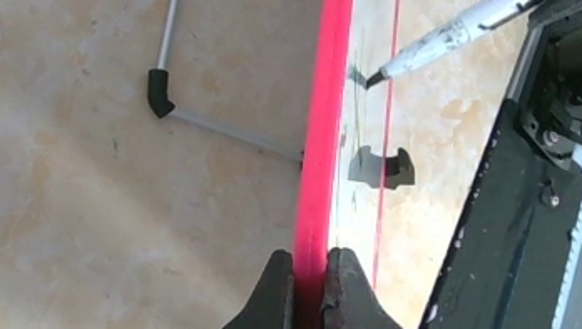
distance from camera to the point at (226, 124)?
A. 416 mm
B. 195 mm
A.
distance from camera to the point at (77, 328)?
A. 621 mm
B. 1135 mm
C. 186 mm
D. 339 mm
D.
distance from camera to the point at (40, 52)?
A. 236 mm
B. 358 mm
C. 545 mm
D. 828 mm
B.
